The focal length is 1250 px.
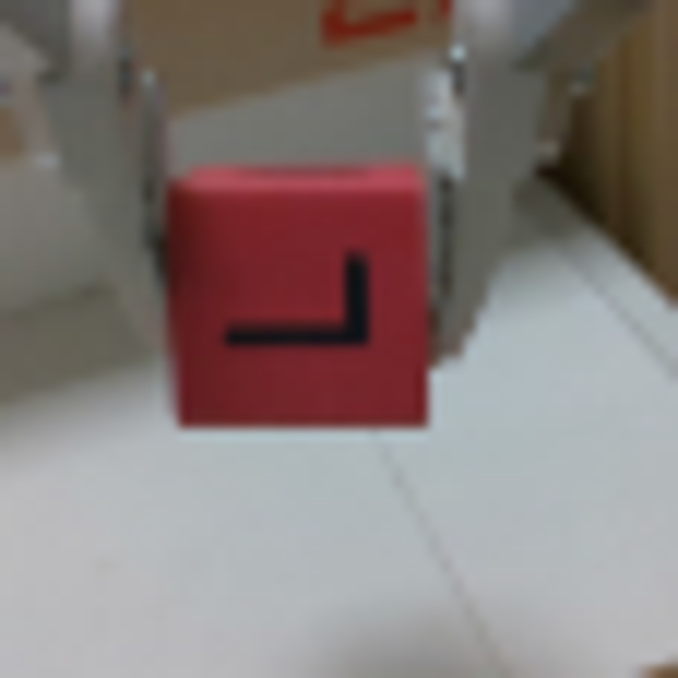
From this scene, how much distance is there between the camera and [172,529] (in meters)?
0.281

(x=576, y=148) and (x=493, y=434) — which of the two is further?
(x=576, y=148)

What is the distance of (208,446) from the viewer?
301 mm

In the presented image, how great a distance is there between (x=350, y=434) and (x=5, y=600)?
85mm

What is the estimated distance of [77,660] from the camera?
0.839 feet

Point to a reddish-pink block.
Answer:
[303,339]

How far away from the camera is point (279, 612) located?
259 mm

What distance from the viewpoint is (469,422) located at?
0.298 m

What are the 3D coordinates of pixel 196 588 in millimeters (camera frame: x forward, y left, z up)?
(267, 30, -53)

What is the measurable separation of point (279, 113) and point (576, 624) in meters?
0.164

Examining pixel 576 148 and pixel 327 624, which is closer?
pixel 327 624

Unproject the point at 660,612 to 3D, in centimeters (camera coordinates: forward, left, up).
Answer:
(24.8, -6.3, -5.3)

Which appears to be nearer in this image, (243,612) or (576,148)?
(243,612)

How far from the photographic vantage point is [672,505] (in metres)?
0.270

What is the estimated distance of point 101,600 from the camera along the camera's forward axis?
0.267m

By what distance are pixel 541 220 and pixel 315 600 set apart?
0.147 meters

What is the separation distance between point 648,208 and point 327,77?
115mm

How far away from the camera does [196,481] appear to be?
0.292 metres
